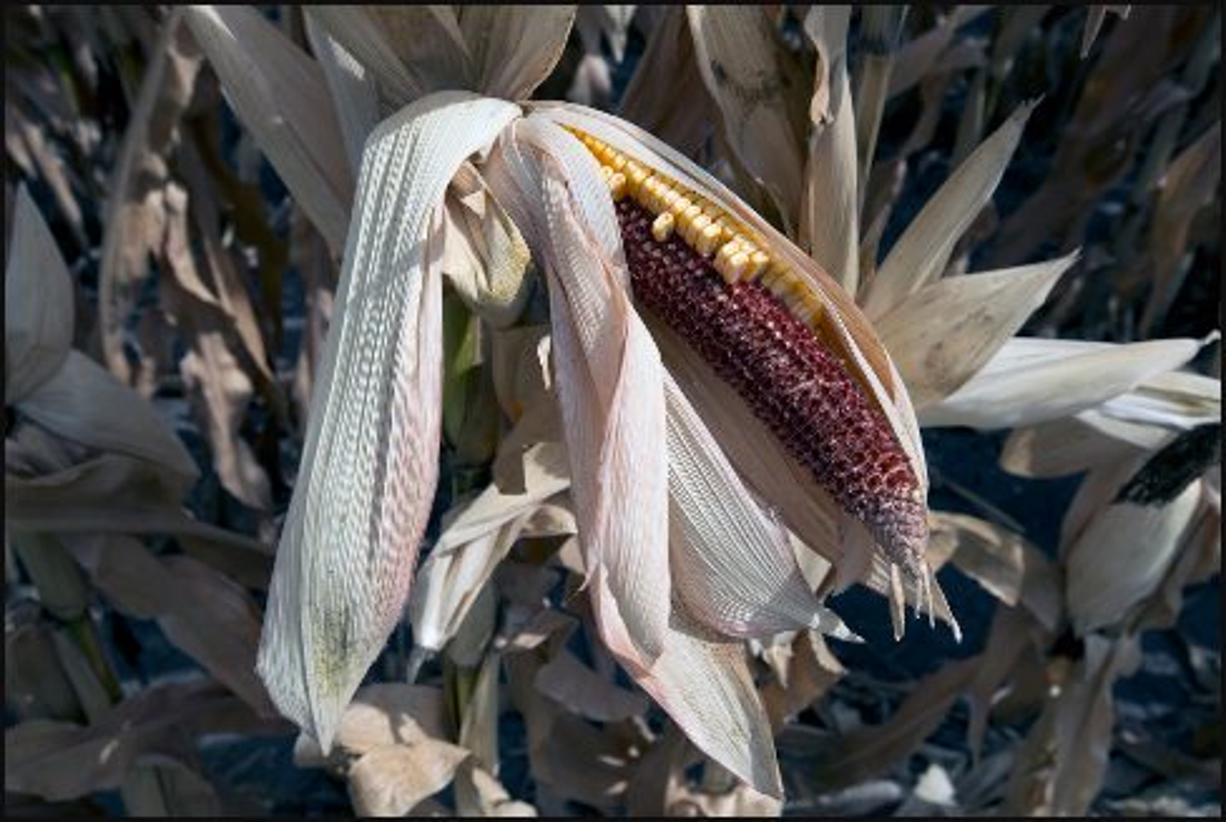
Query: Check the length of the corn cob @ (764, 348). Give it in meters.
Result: Approx. 0.173 meters
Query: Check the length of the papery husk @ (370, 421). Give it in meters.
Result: Approx. 0.197 meters
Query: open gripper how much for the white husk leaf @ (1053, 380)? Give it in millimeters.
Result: Approx. 32 millimeters
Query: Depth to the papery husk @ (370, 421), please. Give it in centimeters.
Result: Approx. 34.5 centimeters
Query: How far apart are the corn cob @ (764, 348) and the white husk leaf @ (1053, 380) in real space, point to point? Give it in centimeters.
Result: Approx. 17.1 centimeters
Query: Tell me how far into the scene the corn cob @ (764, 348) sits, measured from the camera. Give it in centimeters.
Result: Approx. 35.3 centimeters
